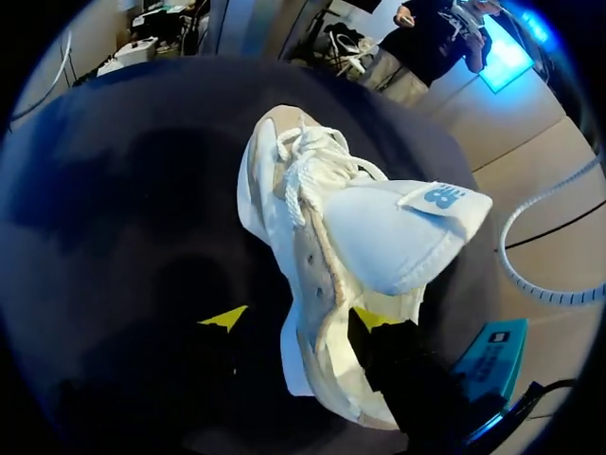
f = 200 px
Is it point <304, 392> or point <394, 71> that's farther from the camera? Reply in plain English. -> Point <394, 71>, I'd say.
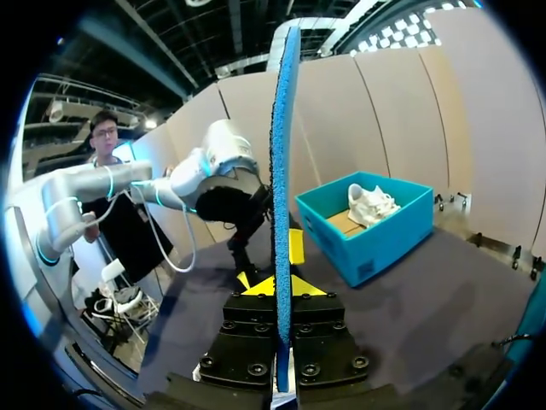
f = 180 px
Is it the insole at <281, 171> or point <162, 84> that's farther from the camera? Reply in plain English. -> Point <162, 84>, I'd say.
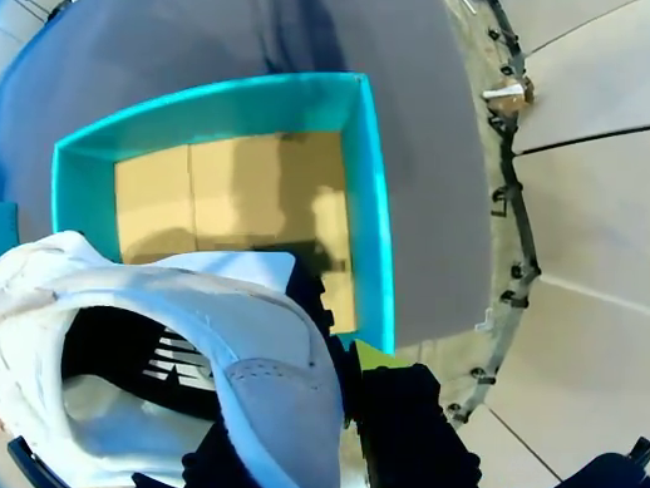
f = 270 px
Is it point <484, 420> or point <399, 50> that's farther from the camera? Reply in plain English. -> Point <484, 420>, I'd say.
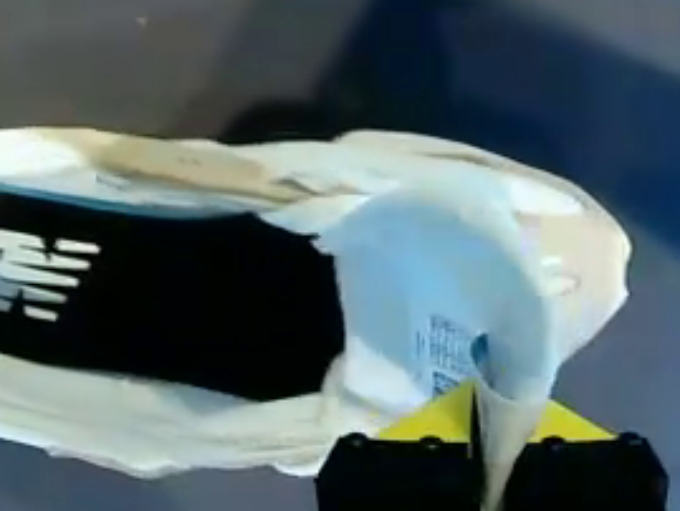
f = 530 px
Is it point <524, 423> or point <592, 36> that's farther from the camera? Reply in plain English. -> Point <592, 36>, I'd say.
